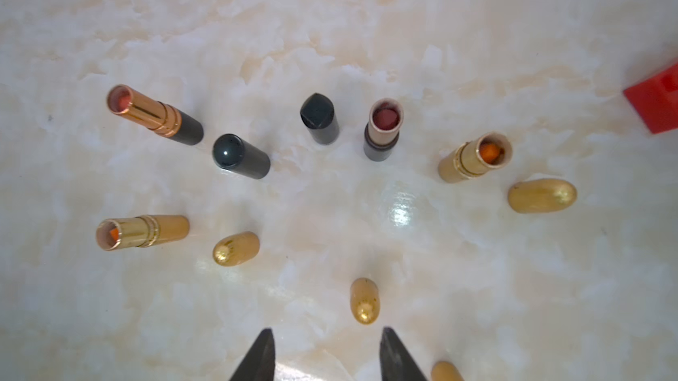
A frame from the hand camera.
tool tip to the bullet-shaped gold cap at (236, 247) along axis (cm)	7.3
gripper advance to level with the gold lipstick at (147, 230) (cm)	7.5
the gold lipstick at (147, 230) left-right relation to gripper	left
